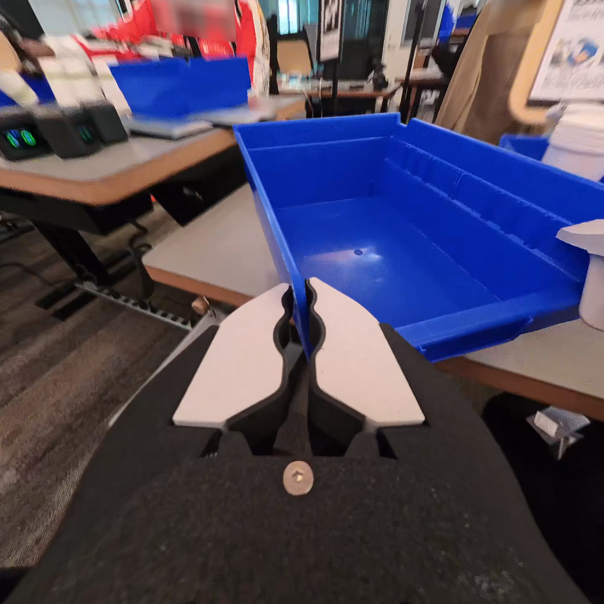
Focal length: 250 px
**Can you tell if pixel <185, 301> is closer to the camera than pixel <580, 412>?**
no

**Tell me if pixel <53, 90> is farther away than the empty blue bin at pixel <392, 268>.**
yes

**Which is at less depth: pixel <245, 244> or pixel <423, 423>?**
Pixel <423, 423> is nearer.

